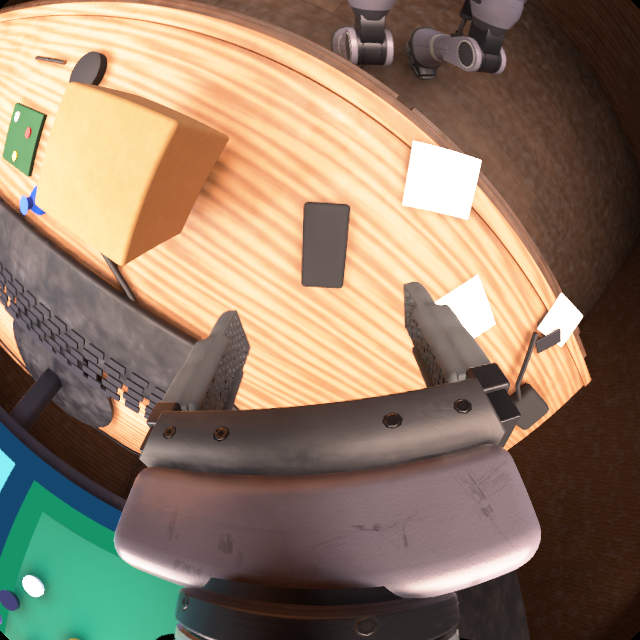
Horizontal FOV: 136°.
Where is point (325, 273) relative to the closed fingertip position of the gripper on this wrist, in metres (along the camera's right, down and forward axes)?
(0.007, -0.062, 0.212)

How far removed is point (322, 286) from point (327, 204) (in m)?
0.115

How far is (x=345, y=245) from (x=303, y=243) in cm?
5.6

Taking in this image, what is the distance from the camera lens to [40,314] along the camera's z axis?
1.221ft

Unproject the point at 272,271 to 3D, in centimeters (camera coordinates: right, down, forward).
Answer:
(-6.8, -6.9, 37.7)

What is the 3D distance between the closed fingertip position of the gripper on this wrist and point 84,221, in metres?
0.223

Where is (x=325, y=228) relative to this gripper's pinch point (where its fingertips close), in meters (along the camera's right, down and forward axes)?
(0.006, -0.116, 0.179)

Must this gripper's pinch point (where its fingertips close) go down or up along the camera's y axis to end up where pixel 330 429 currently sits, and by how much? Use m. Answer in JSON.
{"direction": "down", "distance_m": 0.027}

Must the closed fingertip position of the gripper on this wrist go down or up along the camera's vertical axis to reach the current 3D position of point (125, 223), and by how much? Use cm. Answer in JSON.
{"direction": "up", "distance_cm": 7.5}

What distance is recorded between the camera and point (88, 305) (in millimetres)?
368

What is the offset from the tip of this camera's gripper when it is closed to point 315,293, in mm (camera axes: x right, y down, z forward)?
(-8, -37, 241)

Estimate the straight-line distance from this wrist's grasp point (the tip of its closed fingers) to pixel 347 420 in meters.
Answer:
0.096

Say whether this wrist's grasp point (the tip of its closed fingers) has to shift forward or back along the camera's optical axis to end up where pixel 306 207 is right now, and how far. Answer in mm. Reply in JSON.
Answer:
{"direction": "forward", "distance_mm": 166}

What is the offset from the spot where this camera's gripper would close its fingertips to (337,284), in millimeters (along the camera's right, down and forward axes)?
(23, -48, 220)

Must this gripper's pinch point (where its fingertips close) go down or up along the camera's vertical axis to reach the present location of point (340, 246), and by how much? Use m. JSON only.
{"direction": "up", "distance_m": 0.095}

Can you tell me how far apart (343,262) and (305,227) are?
0.229 feet

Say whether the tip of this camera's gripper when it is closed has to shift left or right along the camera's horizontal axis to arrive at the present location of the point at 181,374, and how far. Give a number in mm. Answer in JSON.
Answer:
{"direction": "left", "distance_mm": 61}

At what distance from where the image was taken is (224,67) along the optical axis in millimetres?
223

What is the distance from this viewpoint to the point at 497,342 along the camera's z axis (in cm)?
43.9

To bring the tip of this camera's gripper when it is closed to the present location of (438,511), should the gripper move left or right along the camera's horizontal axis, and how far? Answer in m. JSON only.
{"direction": "right", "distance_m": 0.020}
